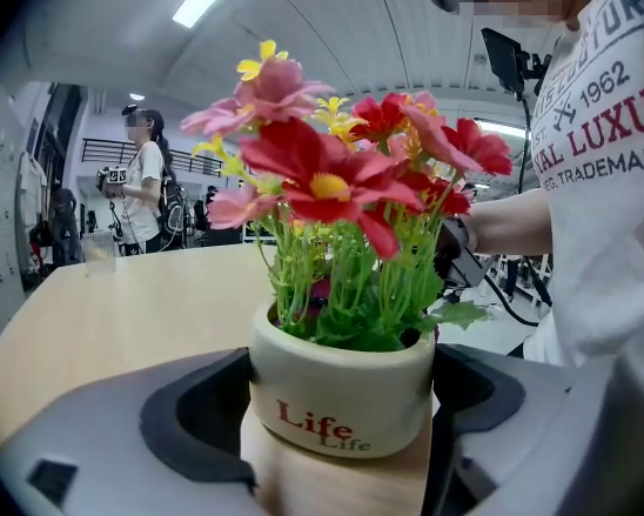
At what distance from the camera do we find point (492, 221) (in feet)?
0.614

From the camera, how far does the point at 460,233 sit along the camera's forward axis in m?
0.162

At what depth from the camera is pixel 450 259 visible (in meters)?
0.173

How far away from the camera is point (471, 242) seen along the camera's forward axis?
0.625 ft
